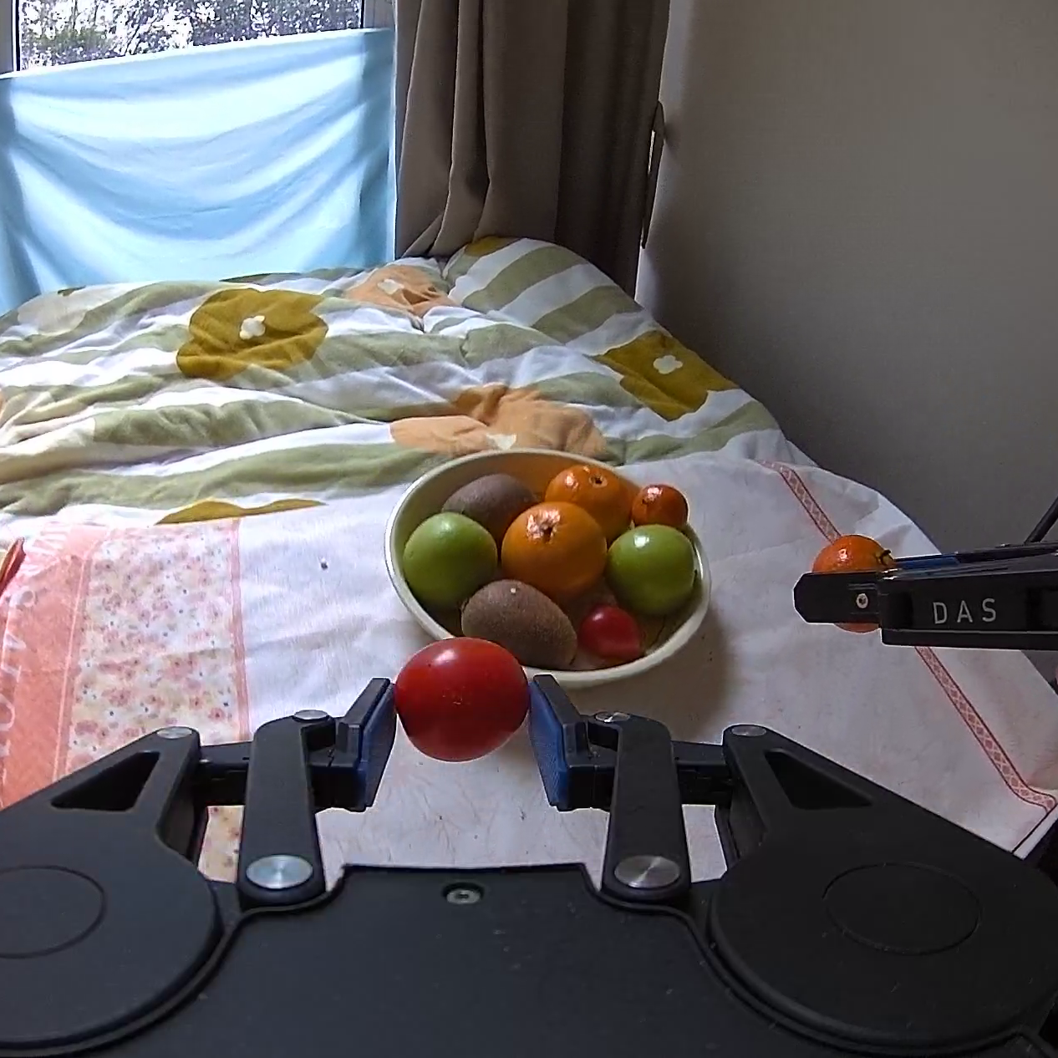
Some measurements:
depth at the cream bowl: 32.9cm
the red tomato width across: 3.1cm
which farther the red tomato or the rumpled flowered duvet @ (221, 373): the rumpled flowered duvet
